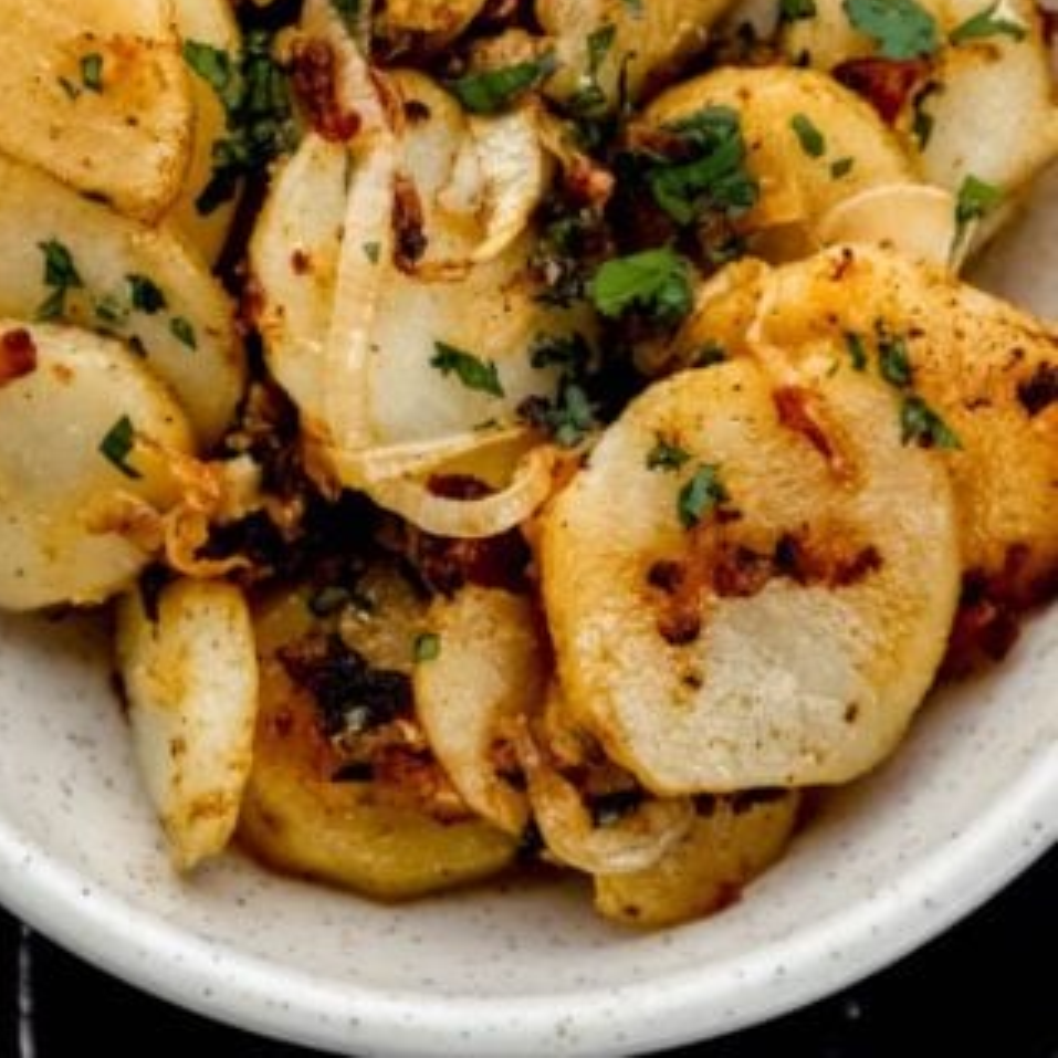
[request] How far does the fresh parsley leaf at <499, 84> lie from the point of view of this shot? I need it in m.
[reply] 0.546 m.
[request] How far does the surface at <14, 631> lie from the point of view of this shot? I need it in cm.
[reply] 57.2 cm.
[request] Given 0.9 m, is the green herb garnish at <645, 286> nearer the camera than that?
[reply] Yes.
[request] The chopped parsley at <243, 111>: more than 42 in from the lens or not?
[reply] No.
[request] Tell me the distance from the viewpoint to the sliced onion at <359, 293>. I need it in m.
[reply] 0.539 m.
